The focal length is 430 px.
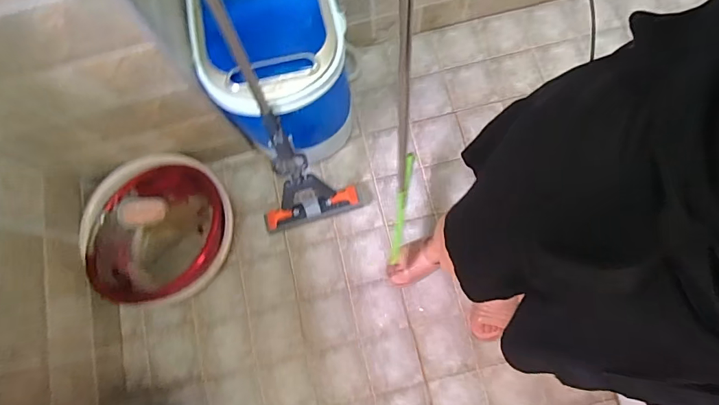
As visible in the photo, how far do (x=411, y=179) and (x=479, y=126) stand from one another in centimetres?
26.4

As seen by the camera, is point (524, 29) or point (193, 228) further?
point (524, 29)

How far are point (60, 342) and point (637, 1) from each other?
192.0 cm

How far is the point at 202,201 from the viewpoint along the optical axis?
128.5 centimetres

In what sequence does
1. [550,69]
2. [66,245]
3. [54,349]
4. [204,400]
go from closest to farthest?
1. [54,349]
2. [66,245]
3. [204,400]
4. [550,69]

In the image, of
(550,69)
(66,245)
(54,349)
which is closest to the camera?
(54,349)

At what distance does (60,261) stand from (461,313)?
1.046m

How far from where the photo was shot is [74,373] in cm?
101.7

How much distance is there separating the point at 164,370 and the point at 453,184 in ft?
3.268

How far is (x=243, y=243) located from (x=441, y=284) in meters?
0.590

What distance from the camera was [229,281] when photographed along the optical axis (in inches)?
48.78

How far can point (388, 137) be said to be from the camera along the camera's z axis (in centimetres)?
133.0

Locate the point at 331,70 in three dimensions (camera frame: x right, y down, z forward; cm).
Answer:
(-6.0, -27.9, 90.2)

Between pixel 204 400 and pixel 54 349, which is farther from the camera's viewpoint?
pixel 204 400

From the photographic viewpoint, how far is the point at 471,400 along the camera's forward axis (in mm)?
1135

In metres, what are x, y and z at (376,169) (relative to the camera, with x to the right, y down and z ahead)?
(0.054, -0.101, 1.317)

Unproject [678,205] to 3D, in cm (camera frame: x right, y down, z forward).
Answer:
(20.8, 0.2, 27.8)

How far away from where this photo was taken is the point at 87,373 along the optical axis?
105.0 cm

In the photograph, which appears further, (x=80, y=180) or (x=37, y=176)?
(x=80, y=180)

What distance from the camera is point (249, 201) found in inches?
51.95

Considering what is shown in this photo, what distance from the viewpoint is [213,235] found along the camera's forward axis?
3.668 feet

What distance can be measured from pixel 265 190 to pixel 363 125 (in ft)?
1.175

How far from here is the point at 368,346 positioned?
1.171m
